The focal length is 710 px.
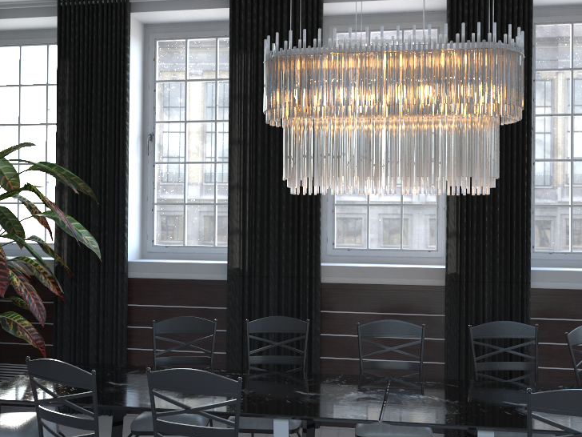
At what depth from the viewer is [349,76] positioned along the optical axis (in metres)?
3.29

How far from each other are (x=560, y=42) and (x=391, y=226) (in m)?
1.91

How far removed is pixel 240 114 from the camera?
17.8 feet

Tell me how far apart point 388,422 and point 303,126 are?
142 cm

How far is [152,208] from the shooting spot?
6.00m

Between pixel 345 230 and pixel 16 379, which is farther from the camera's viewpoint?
pixel 345 230

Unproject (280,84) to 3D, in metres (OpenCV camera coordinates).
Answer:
(-0.05, -0.64, 3.38)

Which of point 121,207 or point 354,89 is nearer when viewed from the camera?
point 354,89

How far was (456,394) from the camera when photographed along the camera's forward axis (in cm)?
349

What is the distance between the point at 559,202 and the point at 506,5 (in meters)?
1.52

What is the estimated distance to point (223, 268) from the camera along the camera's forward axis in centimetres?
552

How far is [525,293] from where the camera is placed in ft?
16.3

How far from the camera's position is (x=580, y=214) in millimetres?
5307

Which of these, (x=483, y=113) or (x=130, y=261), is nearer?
(x=483, y=113)

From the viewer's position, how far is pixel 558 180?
534cm

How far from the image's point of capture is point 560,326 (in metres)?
5.00

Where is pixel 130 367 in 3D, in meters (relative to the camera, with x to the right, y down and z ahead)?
(-0.92, 0.86, 4.10)

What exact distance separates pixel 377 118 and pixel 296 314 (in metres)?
2.35

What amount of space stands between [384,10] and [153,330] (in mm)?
3018

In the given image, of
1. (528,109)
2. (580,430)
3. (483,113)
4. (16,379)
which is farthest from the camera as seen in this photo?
(528,109)

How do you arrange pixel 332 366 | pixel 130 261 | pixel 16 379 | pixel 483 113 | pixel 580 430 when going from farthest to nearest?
pixel 130 261, pixel 332 366, pixel 16 379, pixel 483 113, pixel 580 430

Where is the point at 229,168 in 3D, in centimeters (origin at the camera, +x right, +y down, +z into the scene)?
(-47, -38, 542)

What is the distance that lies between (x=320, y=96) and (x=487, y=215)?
2189mm
